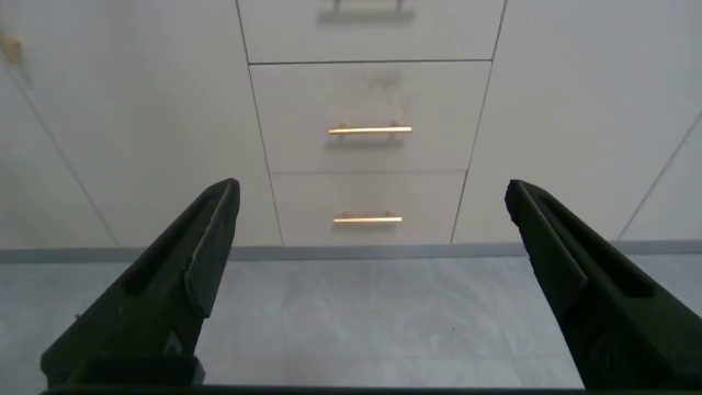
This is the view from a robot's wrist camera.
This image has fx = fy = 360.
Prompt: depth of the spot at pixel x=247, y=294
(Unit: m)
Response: 0.870 m

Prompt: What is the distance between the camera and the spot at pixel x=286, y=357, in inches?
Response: 29.4 in

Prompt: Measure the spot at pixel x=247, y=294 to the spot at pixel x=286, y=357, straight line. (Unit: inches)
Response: 7.7 in

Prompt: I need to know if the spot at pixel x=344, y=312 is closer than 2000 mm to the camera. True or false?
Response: True

